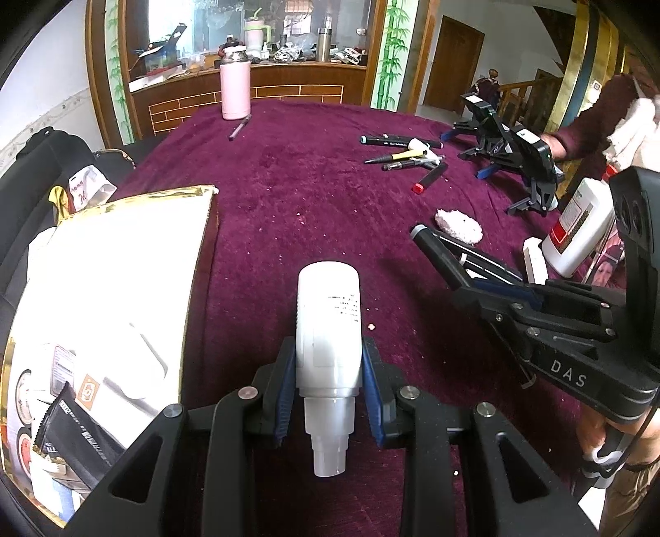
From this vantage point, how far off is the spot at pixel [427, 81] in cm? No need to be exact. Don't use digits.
Three hundred twenty centimetres.

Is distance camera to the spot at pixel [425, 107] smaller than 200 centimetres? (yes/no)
No.

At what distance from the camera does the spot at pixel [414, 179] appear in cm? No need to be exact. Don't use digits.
Thirty-five centimetres.

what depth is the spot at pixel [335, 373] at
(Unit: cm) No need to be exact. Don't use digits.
Ten centimetres.

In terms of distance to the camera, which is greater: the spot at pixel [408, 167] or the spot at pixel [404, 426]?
The spot at pixel [408, 167].

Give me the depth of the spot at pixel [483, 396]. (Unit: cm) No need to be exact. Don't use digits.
Sixteen centimetres.

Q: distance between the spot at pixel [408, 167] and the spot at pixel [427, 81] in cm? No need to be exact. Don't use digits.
Four hundred fifty-eight centimetres.

